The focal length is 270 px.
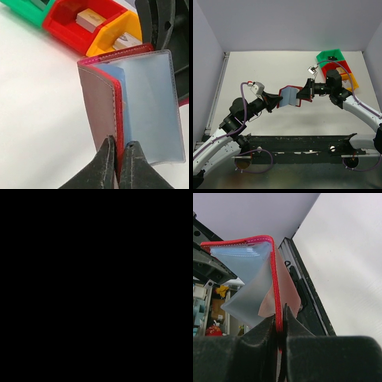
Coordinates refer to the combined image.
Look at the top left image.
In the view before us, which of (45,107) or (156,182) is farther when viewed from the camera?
(45,107)

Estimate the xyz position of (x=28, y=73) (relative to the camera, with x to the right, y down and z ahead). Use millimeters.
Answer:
(-130, -40, 564)

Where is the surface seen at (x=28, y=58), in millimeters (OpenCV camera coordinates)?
(-134, -74, 593)

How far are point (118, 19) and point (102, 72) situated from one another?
1.728 feet

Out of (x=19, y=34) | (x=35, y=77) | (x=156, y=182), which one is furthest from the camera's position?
(x=19, y=34)

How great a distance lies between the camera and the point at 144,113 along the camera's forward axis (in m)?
0.17

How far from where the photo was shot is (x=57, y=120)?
500mm

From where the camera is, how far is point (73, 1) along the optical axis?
0.67 m

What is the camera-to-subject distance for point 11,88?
0.53 metres

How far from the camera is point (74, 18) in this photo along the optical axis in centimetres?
71.3

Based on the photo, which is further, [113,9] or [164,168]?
[113,9]

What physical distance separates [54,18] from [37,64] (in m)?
0.13

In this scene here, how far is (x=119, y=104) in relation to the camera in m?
0.13

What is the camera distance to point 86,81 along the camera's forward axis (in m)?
0.18

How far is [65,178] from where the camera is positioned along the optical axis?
426mm

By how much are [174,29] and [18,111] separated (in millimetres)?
346

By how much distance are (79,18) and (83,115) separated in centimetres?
30.2
